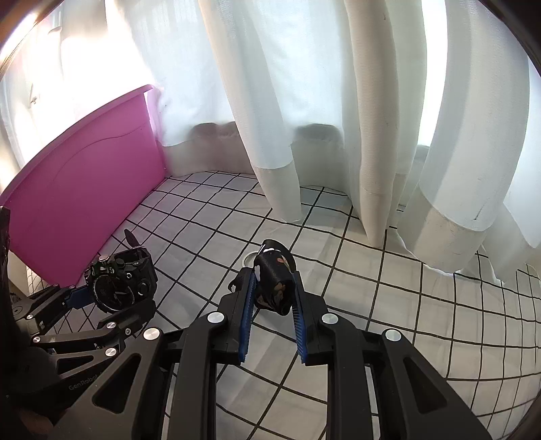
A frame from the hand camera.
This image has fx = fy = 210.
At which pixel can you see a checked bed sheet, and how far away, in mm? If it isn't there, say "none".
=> (389, 298), 163 millimeters
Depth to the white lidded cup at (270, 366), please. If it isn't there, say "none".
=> none
